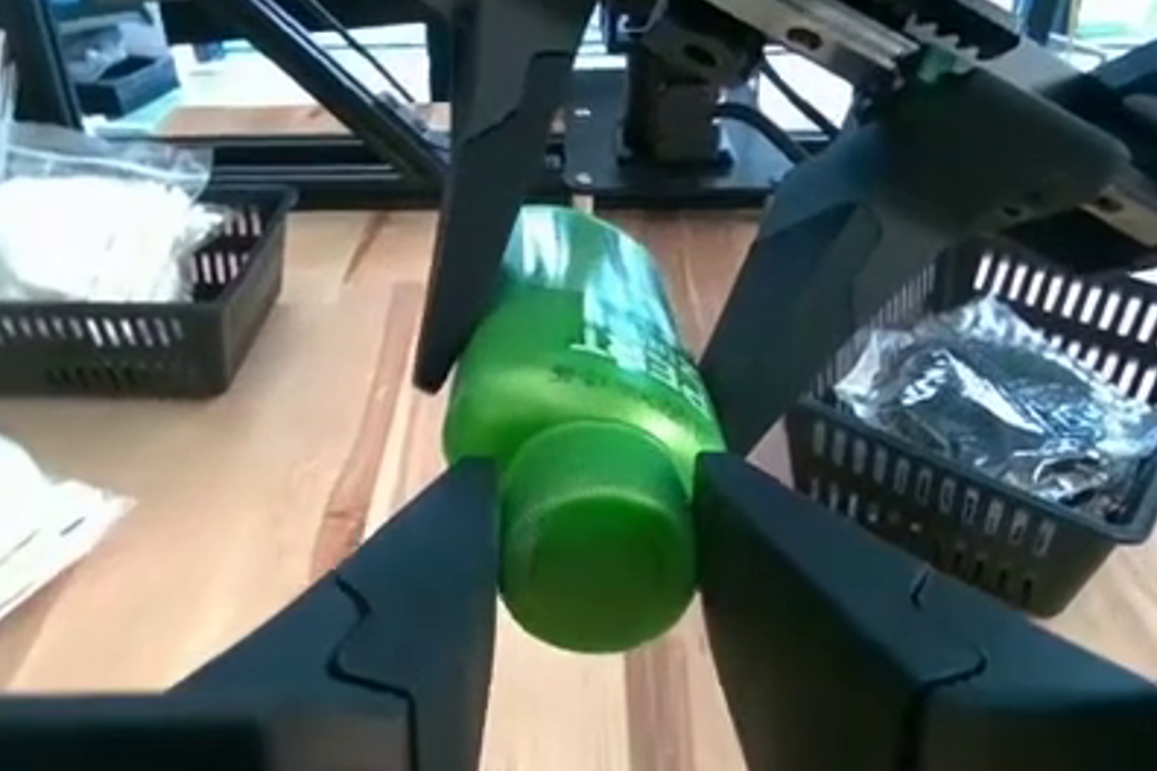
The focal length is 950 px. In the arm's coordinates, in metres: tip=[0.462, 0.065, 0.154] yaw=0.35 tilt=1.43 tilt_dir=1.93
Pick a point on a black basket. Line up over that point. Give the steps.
Black basket: pixel (1152, 334)
Spot straight below the gripper: (613, 486)
Gap right in the image ≈ 0.219 m
Gap up in the image ≈ 0.221 m
Image right, in the arm's axes = (cos(yaw), sin(yaw)) = (cos(0.35), sin(0.35)) = (0.939, 0.343)
Image up, in the arm's axes = (-sin(yaw), cos(yaw)) = (-0.343, 0.939)
Move = gap right × image right + gap up × image up = 0.219 × (0.939, 0.343) + 0.221 × (-0.343, 0.939) = (0.130, 0.283) m
Goal = tip + move = (0.462, 0.065) + (0.130, 0.283) = (0.592, 0.348) m
Length of the move = √(0.130² + 0.283²) = 0.311 m
Lined up already (within 0.02 m)? 0.311 ≥ 0.02, so no
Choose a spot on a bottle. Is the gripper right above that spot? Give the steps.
Bottle: pixel (579, 410)
Spot straight below the gripper: (613, 486)
Gap right in the image ≈ -0.004 m
Gap up in the image ≈ 0.008 m
Image right, in the arm's axes = (cos(yaw), sin(yaw)) = (cos(0.35), sin(0.35)) = (0.939, 0.343)
Image up, in the arm's axes = (-sin(yaw), cos(yaw)) = (-0.343, 0.939)
Move = gap right × image right + gap up × image up = -0.004 × (0.939, 0.343) + 0.008 × (-0.343, 0.939) = (-0.007, 0.006) m
Goal = tip + move = (0.462, 0.065) + (-0.007, 0.006) = (0.455, 0.071) m
Length of the move = √((-0.007)² + 0.006²) = 0.009 m
Lined up (within 0.02 m)? 0.009 < 0.02, so yes
